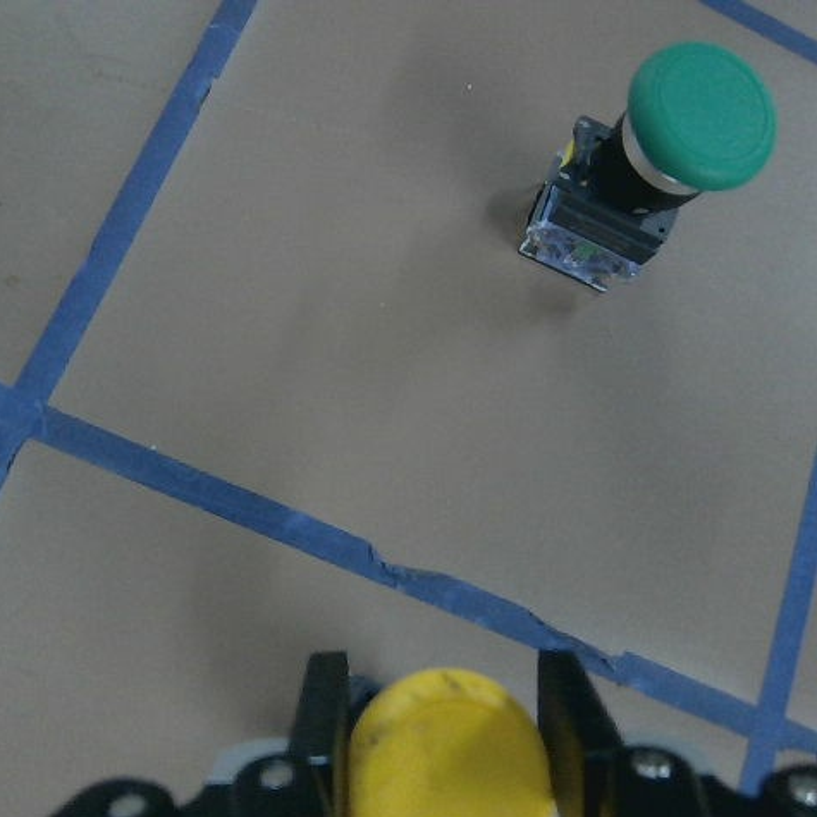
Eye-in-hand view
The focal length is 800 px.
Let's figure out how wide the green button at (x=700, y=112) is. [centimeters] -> 3.7 centimeters
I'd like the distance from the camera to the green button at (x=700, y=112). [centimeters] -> 18.8 centimeters
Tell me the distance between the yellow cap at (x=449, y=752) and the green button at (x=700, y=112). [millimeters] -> 153 millimeters
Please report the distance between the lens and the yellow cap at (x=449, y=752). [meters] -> 0.131 meters
